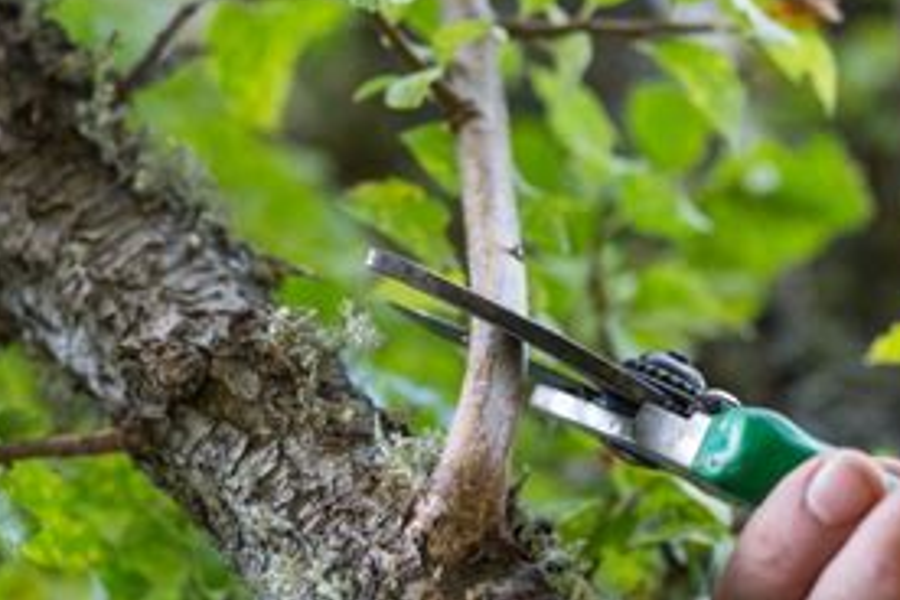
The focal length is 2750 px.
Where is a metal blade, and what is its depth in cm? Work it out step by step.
Pixel: (516, 327)
Endpoints: (370, 252), (660, 399)
Size in the image = sqrt((660 - 370)**2 + (399 - 252)**2) = 325 px
Physical size ~ 6.0 cm
Depth = focal length * physical size / size in the image = 2750 * 6.0 / 325 = 50.8 cm
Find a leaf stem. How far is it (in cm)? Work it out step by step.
Pixel: (611, 27)
Endpoints: (500, 24), (728, 27)
Size in the image = sqrt((728 - 500)**2 + (27 - 24)**2) = 228 px
Physical size ~ 5.0 cm
Depth = focal length * physical size / size in the image = 2750 * 5.0 / 228 = 60.3 cm
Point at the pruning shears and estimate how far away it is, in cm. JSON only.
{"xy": [758, 461], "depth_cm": 49.4}
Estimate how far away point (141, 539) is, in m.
0.59
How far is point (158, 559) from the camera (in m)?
0.59
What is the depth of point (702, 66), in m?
0.62
